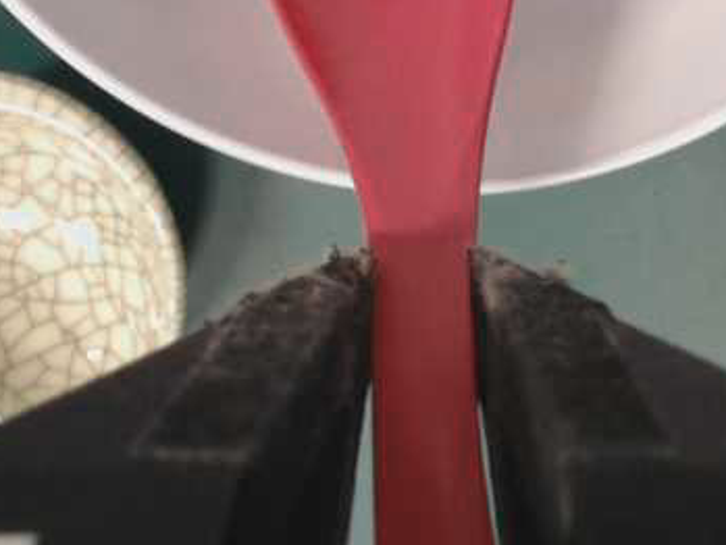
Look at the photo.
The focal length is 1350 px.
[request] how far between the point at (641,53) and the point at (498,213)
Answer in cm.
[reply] Approximately 9.1cm.
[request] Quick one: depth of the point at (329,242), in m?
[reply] Roughly 0.292m.
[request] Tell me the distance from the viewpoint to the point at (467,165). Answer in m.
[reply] Maybe 0.168m.
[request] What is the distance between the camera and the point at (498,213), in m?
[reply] It's roughly 0.283m from the lens.
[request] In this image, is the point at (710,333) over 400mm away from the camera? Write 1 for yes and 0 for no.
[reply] 0
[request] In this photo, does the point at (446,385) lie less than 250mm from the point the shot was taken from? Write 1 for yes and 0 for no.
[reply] 1
